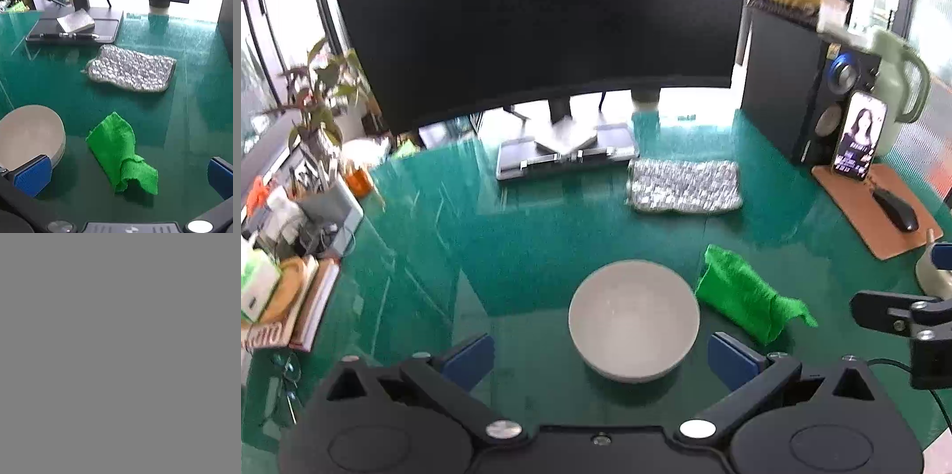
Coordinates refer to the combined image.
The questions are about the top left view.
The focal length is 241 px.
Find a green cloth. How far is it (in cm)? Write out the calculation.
Position in the image: (121, 151)
Opposite edges: (100, 121), (139, 187)
Size in the image = sqrt((139 - 100)^2 + (187 - 121)^2) = 77 px
Physical size ≈ 11.3 cm
Depth = focal length * physical size / size in the image = 241 * 11.3 / 77 = 35.4 cm
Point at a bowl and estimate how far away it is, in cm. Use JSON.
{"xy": [26, 135], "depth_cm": 33.3}
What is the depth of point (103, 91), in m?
0.445
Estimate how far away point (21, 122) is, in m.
0.339
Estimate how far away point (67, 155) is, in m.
0.356
